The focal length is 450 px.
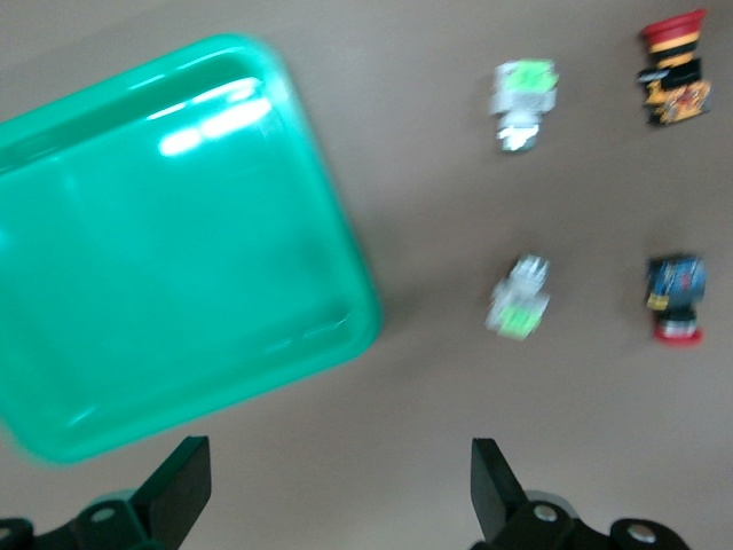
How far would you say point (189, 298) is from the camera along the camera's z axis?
38.7cm

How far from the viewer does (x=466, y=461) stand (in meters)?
0.456

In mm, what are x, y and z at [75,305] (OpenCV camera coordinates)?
(-257, 22, 383)

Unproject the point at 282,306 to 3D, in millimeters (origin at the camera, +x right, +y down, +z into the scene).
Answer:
(-78, 24, 394)

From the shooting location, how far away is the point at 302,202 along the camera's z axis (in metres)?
0.368

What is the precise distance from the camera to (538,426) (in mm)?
451

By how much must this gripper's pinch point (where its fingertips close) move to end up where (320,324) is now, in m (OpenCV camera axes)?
(-0.035, -0.022, 0.238)

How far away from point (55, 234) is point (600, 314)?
487 mm

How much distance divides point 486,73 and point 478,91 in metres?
0.014

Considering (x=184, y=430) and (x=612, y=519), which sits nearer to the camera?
(x=184, y=430)

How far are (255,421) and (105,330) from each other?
15.9 centimetres

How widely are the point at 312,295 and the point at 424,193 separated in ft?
0.430

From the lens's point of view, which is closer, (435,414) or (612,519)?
(435,414)

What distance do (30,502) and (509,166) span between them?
1.841 ft

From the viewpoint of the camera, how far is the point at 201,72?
1.049 ft

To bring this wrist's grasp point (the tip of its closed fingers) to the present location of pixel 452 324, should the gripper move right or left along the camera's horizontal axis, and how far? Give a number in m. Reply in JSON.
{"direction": "right", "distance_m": 0.087}

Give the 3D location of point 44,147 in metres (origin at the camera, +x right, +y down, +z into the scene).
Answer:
(-0.251, -0.102, 0.338)

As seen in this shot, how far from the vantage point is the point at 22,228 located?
36.0 centimetres

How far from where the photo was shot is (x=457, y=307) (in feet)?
1.334

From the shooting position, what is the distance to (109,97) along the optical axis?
1.034 ft

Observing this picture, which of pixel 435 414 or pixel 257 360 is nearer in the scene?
pixel 257 360

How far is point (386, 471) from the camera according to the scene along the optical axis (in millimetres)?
455

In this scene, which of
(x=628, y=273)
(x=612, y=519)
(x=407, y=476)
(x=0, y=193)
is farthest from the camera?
(x=612, y=519)

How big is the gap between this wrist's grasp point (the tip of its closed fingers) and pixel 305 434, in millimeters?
292

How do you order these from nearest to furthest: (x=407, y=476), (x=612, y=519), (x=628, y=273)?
(x=628, y=273), (x=407, y=476), (x=612, y=519)

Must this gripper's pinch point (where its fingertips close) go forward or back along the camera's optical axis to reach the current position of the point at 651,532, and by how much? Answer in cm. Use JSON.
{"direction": "back", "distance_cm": 7.0}

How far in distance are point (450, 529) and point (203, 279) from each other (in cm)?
37.4
